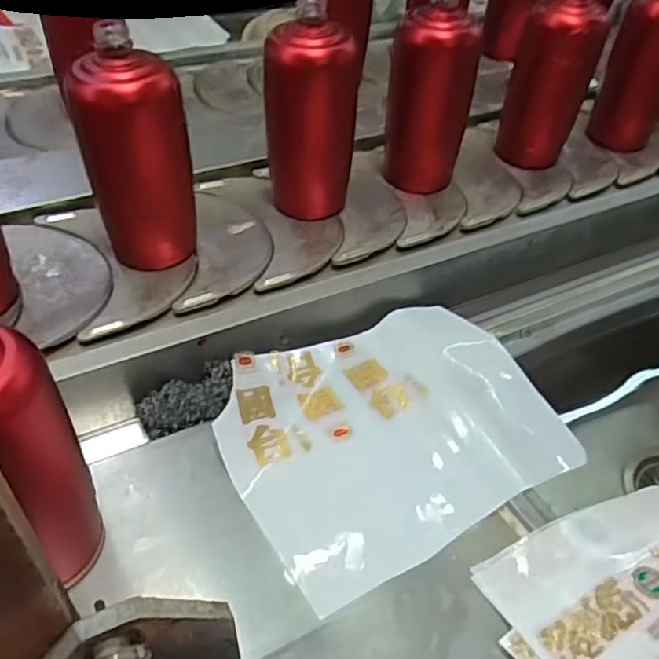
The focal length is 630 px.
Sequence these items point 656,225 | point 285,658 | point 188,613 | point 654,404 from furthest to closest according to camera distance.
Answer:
point 656,225 > point 654,404 > point 285,658 > point 188,613

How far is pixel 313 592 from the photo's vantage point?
383mm

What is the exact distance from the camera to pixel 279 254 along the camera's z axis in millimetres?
592

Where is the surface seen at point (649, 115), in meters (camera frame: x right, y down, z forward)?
(0.385, -0.256, 0.770)

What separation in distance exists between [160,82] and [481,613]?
434 millimetres

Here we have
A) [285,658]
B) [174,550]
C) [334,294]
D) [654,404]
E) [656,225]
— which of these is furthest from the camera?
[656,225]

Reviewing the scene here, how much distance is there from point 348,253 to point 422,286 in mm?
77

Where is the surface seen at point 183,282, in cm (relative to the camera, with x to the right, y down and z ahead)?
(-12.7, -4.1, 55.0)

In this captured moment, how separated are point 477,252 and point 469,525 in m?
0.28

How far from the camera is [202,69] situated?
2.846 feet

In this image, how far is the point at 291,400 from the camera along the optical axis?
49.7cm

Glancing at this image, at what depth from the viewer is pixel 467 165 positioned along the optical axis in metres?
0.73

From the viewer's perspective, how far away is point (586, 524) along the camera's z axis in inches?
16.80

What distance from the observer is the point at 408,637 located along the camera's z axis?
0.36m

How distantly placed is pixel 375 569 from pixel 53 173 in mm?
499

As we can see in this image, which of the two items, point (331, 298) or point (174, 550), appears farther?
point (331, 298)

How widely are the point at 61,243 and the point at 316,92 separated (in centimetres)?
26.9

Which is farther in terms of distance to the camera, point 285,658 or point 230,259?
point 230,259

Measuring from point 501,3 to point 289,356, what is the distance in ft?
2.24

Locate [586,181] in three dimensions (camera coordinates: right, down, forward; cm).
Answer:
(29.4, -16.9, 73.0)

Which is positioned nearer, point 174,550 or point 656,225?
point 174,550

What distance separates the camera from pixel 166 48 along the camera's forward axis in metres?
0.93

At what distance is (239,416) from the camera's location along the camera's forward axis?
0.46 m
